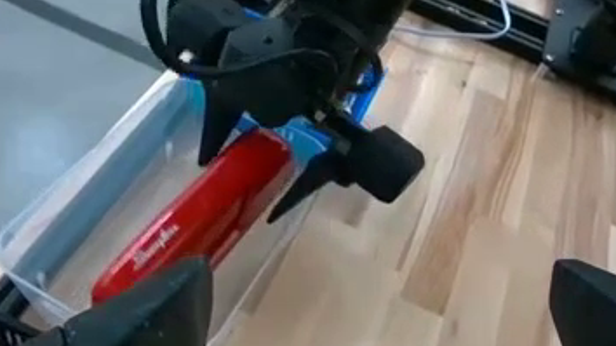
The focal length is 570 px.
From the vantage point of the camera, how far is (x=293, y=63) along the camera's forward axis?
31.2 centimetres

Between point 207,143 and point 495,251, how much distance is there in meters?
0.268

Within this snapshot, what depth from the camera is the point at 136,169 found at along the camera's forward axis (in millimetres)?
465

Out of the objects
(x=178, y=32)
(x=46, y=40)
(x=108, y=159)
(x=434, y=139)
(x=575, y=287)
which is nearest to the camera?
(x=575, y=287)

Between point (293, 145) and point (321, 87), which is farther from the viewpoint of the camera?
point (293, 145)

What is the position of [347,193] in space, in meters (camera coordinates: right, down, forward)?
(0.035, 0.019, 0.502)

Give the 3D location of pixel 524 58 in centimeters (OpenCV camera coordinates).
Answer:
(26.6, -14.1, 68.5)

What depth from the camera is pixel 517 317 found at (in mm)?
453

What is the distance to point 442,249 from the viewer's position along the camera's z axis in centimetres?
48.2

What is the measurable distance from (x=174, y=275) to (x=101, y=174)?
358 mm

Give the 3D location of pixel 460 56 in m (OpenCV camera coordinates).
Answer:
(0.179, -0.137, 0.661)

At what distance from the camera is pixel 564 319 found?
3.87 inches

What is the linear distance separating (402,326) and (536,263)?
14.9 centimetres

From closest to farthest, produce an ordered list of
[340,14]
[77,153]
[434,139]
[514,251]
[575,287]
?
[575,287], [340,14], [514,251], [434,139], [77,153]

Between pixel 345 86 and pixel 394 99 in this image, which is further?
pixel 394 99

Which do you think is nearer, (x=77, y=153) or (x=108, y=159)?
(x=108, y=159)

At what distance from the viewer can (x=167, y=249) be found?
0.353 meters

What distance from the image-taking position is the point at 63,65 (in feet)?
5.651

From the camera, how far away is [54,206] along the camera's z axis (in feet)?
1.279

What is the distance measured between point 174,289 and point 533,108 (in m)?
0.609

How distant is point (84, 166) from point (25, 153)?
4.021 feet

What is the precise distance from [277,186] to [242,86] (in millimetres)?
110

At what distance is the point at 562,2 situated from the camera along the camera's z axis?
729 mm
